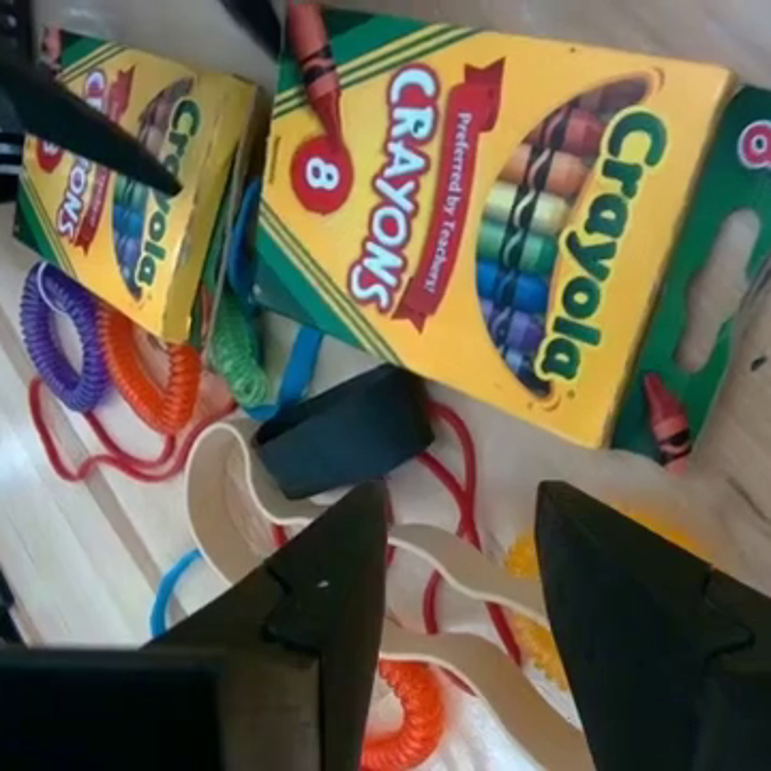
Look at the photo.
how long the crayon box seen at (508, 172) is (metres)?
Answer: Roughly 0.111 m at its longest.
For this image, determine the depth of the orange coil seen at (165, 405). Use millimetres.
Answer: It's 221 mm away.
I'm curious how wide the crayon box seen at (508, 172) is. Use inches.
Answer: It measures about 2.7 in.
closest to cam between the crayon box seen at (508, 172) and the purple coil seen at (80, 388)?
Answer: That's the crayon box.
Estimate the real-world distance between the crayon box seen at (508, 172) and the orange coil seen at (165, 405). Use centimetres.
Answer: Straight line: 13.7 cm.
